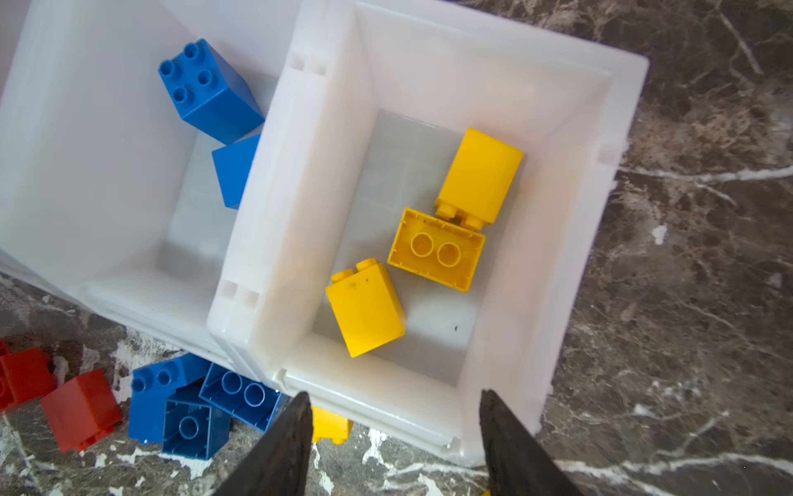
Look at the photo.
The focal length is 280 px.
The yellow brick at 436,250 and the blue lego at 210,94 differ in distance from the gripper's fingertips, and the closer object is the yellow brick.
Of the white bin at 395,75 and the yellow lego at 485,162, the object with the larger distance to the gripper's fingertips is the white bin.
